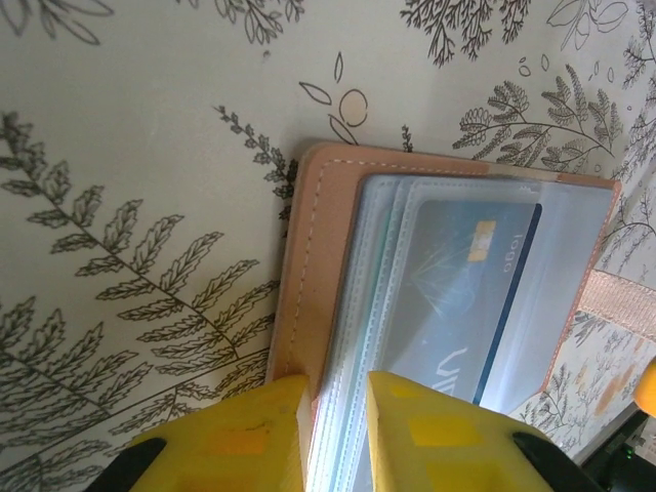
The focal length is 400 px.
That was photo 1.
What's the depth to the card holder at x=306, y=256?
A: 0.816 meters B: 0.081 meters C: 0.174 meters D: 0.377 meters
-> B: 0.081 meters
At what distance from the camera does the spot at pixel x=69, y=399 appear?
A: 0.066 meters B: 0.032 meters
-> A: 0.066 meters
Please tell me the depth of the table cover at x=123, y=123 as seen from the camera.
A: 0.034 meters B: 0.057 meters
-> B: 0.057 meters
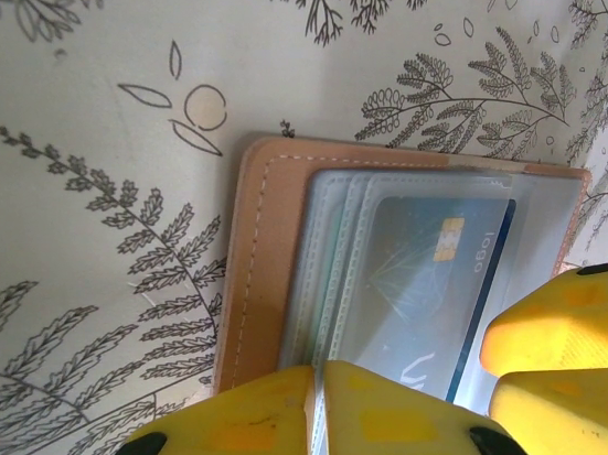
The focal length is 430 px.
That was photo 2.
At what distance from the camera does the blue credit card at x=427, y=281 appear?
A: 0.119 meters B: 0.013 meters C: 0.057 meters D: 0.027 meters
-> A: 0.119 meters
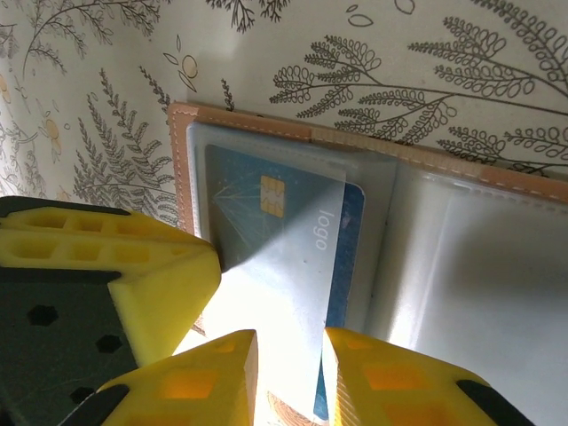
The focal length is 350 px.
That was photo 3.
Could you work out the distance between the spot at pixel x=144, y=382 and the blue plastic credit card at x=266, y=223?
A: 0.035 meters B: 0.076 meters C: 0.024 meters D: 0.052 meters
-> D: 0.052 meters
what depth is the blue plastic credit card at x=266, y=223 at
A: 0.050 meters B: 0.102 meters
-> B: 0.102 meters
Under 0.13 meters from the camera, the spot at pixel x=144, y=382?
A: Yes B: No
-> A: Yes
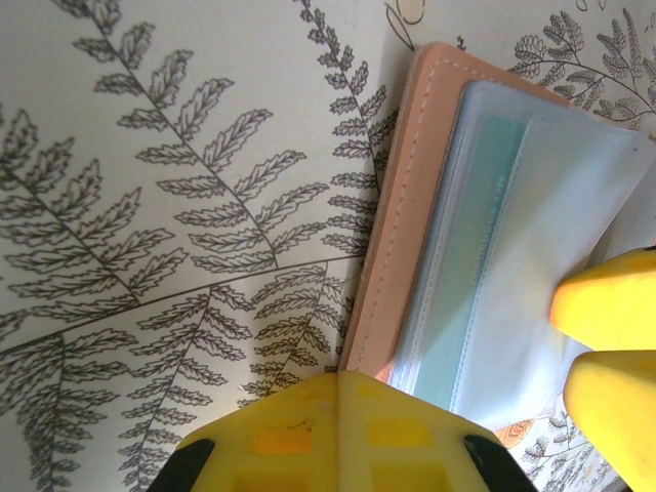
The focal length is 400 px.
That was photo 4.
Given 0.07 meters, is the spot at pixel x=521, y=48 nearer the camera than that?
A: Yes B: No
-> B: No
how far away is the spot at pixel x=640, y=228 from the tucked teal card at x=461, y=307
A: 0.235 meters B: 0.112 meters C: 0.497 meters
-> B: 0.112 meters
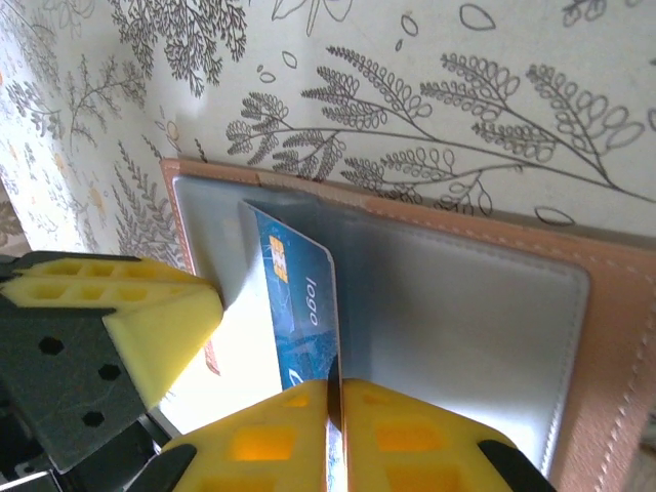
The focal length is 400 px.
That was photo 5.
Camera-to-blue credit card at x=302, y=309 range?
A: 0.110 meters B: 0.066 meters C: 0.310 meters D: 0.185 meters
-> A: 0.110 meters
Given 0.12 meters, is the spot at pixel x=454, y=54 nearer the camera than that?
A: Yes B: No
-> A: Yes
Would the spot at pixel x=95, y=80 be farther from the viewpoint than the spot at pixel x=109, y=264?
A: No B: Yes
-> B: Yes
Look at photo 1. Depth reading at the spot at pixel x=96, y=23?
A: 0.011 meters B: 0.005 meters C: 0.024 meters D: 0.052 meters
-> D: 0.052 meters
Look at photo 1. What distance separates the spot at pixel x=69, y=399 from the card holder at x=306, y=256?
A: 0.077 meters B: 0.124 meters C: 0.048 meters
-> C: 0.048 meters
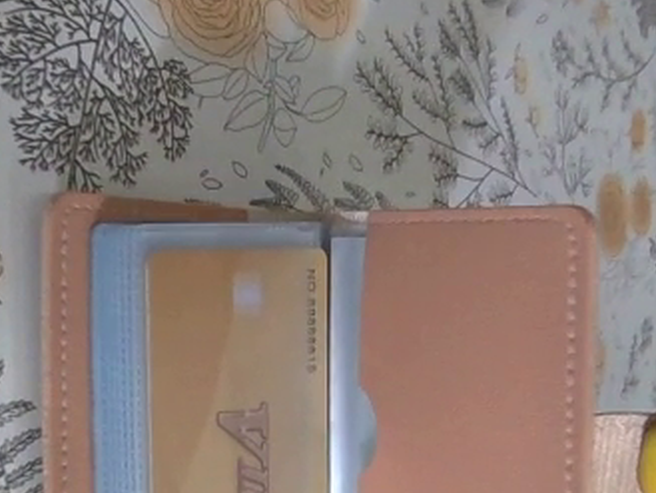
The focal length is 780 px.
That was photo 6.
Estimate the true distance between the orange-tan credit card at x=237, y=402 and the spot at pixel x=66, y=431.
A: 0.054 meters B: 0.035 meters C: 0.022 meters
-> B: 0.035 meters
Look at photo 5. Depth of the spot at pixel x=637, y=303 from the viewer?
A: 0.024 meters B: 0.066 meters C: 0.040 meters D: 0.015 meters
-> B: 0.066 meters
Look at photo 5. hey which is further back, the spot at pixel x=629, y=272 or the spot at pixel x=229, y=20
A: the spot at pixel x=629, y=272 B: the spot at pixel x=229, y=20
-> B: the spot at pixel x=229, y=20
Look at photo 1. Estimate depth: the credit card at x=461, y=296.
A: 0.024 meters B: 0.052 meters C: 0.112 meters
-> C: 0.112 meters
